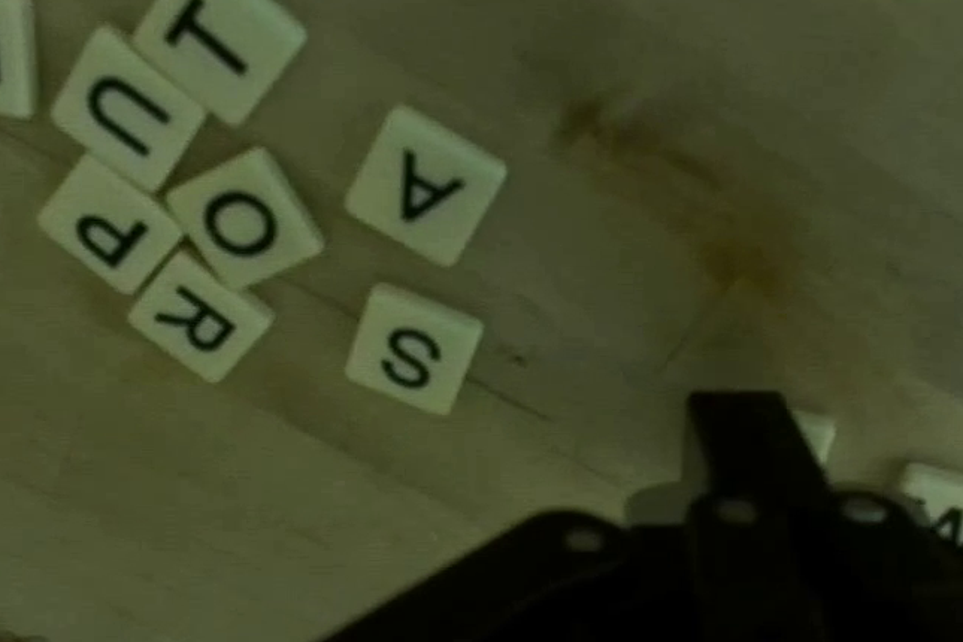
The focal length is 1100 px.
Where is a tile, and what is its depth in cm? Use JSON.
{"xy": [427, 182], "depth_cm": 16.1}
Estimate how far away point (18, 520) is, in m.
0.221
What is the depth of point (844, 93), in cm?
14.6
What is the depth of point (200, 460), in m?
0.204
